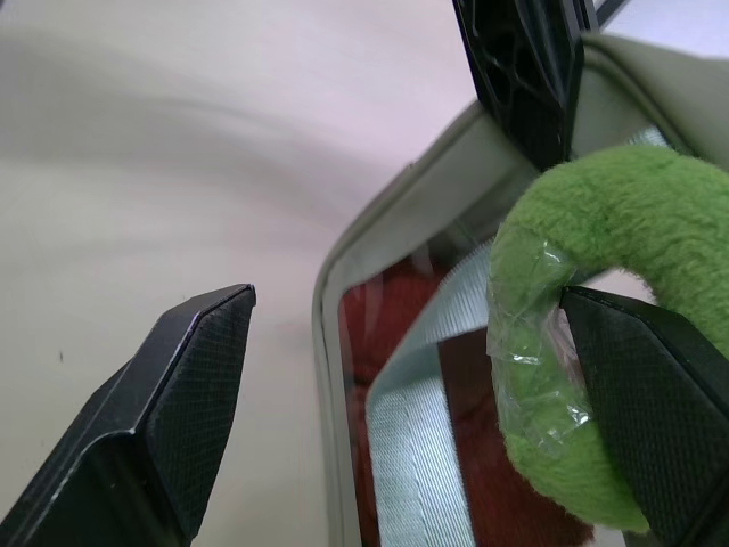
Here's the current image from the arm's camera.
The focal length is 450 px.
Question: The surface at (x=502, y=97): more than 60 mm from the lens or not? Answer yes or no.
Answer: yes

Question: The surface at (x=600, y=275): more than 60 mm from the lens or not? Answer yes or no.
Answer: yes

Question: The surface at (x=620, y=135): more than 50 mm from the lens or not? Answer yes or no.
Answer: yes

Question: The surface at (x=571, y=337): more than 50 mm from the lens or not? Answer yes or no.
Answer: yes

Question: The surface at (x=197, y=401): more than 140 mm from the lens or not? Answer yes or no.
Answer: no

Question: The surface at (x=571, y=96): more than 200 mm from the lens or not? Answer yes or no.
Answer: no

